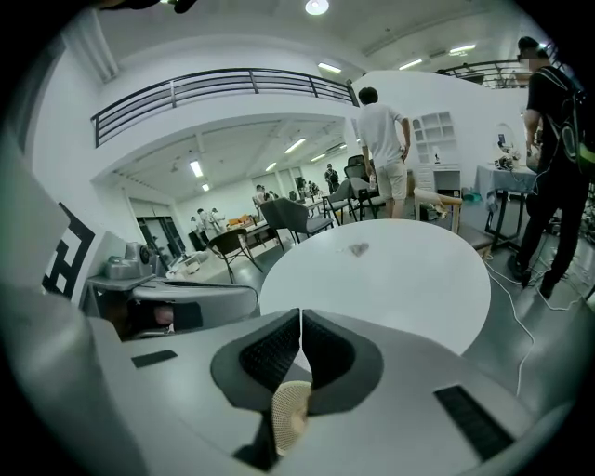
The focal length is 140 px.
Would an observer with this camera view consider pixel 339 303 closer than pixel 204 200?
Yes

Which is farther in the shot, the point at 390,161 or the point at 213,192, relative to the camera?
the point at 213,192

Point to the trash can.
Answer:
(290, 415)

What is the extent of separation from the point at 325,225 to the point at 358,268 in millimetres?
1270

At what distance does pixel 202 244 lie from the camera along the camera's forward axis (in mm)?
5712

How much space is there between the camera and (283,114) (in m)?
2.28

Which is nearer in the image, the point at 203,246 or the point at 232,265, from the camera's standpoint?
the point at 232,265

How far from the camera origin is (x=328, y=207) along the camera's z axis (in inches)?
86.98

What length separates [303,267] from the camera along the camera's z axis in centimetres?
37.3

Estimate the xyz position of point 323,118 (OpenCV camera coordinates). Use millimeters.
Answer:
(538, -3033, 2859)

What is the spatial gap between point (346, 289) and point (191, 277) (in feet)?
14.28

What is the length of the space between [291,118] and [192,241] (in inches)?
244.45

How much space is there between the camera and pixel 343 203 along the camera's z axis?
2.26 metres

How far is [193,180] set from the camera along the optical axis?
4282 mm

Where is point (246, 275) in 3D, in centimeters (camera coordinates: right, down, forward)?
(-79.9, 52.8, 194.4)

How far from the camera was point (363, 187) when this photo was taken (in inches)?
76.16

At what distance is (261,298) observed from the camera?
0.30 meters

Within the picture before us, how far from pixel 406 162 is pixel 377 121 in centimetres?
292.3
